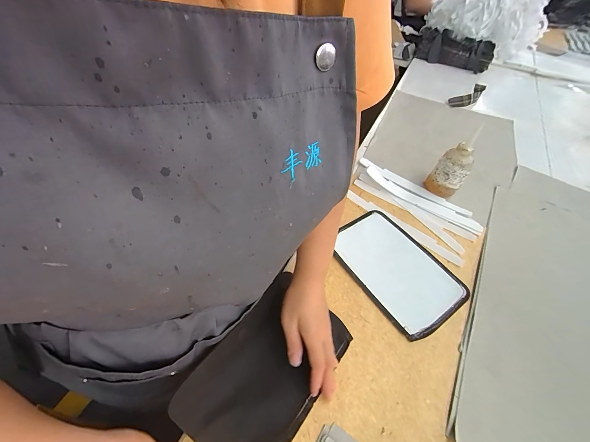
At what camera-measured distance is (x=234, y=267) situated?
17.7 centimetres

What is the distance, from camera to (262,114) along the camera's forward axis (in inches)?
6.08

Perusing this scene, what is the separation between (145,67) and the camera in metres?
0.110

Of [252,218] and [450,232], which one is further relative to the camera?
[450,232]

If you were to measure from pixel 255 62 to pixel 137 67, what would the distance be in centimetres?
5.5

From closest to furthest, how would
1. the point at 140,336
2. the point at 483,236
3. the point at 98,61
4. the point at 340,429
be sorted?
the point at 98,61, the point at 140,336, the point at 340,429, the point at 483,236

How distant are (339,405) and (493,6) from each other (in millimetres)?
1465

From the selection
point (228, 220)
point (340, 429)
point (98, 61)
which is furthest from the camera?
point (340, 429)

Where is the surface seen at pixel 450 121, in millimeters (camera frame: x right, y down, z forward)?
(449, -286, 776)

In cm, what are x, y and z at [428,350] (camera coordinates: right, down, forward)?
(19.3, 18.8, 39.1)

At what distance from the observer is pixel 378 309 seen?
0.428m

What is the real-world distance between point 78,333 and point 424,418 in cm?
40.6

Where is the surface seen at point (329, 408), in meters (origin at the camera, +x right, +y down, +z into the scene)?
(0.044, 0.238, 0.342)

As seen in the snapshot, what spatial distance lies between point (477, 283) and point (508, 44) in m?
1.165

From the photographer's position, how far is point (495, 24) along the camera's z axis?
105.2cm

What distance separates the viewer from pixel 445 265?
1.587ft

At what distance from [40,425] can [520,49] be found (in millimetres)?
1638

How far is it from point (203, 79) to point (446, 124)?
825 mm

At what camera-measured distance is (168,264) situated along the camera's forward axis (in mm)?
149

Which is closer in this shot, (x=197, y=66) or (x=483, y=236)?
(x=197, y=66)

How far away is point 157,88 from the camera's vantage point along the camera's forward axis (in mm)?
119

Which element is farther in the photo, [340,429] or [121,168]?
[340,429]

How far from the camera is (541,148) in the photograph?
29.79 inches
